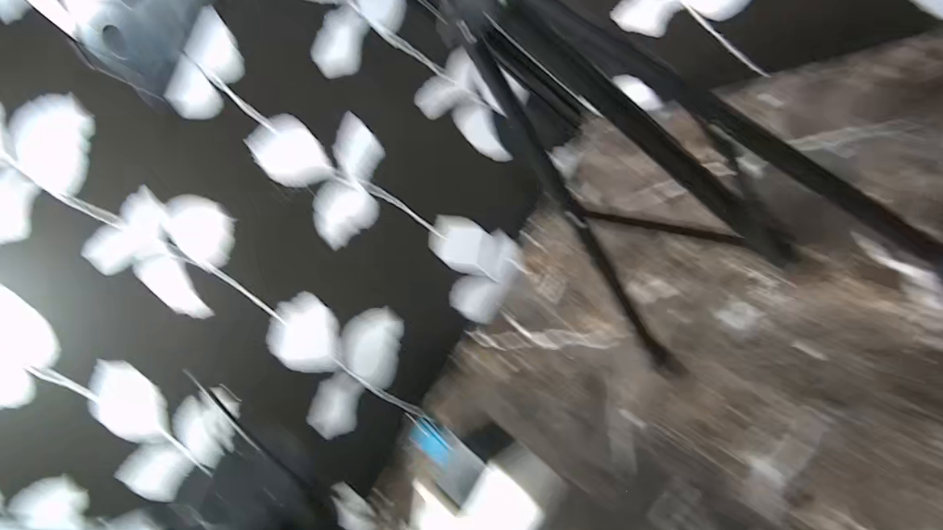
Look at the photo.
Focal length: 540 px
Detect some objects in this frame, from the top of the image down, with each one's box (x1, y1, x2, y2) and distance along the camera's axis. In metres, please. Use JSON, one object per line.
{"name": "white leaf garland", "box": [247, 115, 333, 187], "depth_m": 0.766}
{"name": "white leaf garland", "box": [266, 292, 340, 373], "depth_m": 0.790}

